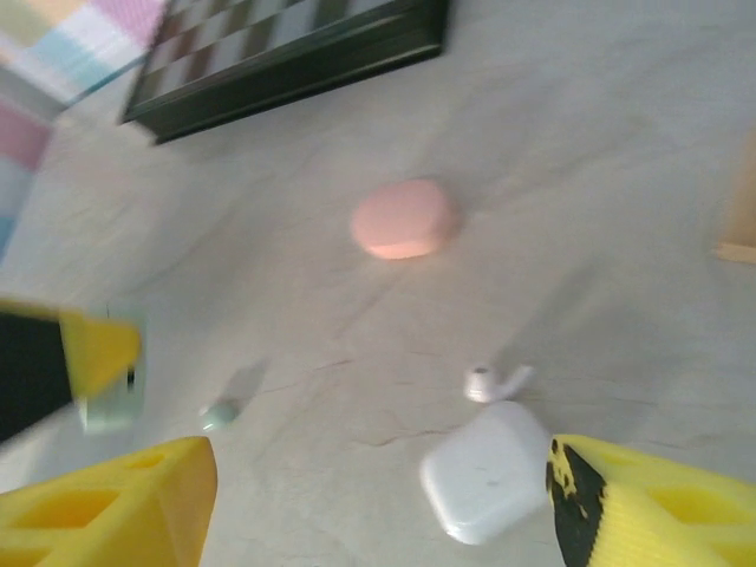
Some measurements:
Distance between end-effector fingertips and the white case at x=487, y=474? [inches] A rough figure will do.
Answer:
5
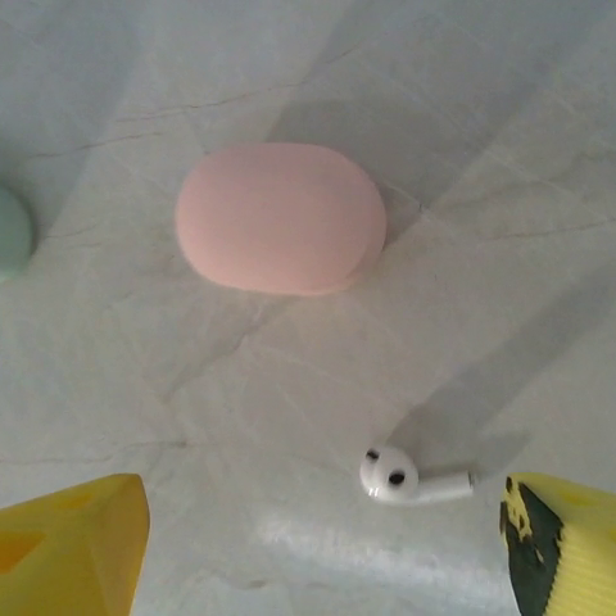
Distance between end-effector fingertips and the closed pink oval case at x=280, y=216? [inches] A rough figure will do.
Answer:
3
